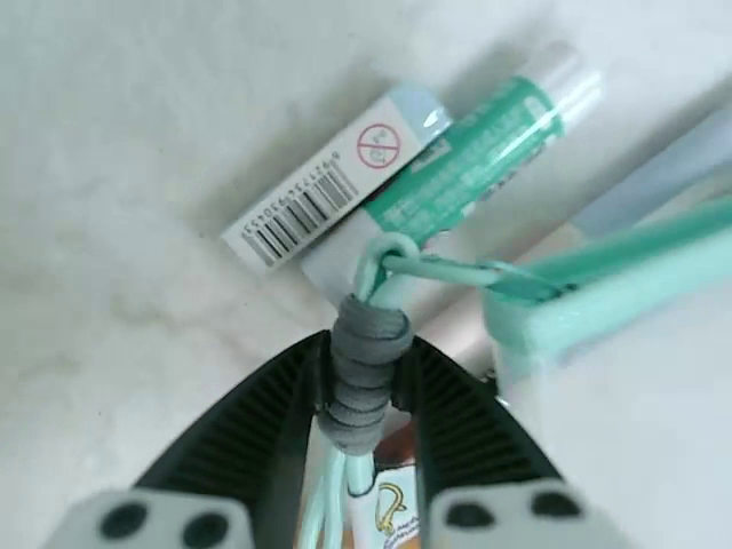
Estimate the true distance between pixel x=676, y=484 and pixel x=49, y=18. [cm]

Roughly 28.0 centimeters

Depth to pixel x=676, y=484, please. [cm]

Roughly 21.8 centimeters

Could you work out the distance between pixel x=406, y=264 and pixel x=126, y=233? [cm]

Roughly 8.8 centimeters

Is pixel x=406, y=264 at a shallower depth than pixel x=276, y=510? Write 1 for yes and 0 for no.

0

